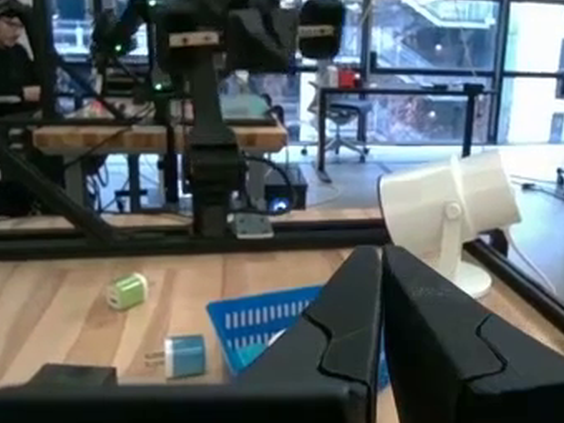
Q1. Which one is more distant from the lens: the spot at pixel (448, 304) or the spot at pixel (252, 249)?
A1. the spot at pixel (252, 249)

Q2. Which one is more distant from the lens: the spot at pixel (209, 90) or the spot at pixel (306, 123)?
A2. the spot at pixel (306, 123)

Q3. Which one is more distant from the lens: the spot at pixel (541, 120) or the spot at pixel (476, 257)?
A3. the spot at pixel (541, 120)

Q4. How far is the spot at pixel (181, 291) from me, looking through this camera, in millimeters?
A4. 654 millimetres

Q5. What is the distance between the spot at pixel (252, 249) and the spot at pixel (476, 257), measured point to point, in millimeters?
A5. 312 millimetres

